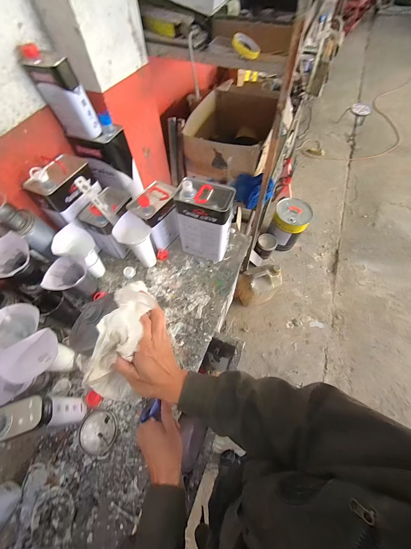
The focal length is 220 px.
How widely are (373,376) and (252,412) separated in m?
1.512

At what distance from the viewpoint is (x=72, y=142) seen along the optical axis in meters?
0.713

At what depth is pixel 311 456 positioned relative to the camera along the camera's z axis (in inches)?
11.38

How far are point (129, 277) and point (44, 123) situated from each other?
0.519 metres

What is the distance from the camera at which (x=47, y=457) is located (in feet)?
1.818

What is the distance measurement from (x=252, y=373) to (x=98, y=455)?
105.9 centimetres

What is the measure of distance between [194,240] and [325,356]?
1251 millimetres

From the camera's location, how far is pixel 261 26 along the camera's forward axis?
0.661 metres

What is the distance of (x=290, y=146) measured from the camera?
6.571 feet

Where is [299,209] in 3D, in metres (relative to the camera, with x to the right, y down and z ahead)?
(0.668, -0.457, 1.549)

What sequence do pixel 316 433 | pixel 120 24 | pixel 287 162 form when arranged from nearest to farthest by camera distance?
pixel 316 433 < pixel 120 24 < pixel 287 162

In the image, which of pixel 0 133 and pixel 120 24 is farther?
pixel 120 24

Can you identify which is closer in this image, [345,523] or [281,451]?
[345,523]

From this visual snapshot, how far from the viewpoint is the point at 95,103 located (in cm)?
65.5

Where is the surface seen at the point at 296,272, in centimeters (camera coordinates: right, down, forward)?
(72.0, -1.5, 174.0)

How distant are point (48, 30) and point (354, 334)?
78.69 inches

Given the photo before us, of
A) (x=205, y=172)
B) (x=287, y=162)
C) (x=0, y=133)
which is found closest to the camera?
(x=0, y=133)

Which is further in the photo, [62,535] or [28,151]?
[28,151]

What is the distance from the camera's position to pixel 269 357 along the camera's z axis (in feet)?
4.665

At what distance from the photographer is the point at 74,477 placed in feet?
1.701

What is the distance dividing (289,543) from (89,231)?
826 mm

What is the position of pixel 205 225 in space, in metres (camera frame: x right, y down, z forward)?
(0.000, -0.153, 0.679)

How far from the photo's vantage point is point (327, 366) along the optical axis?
4.648 ft
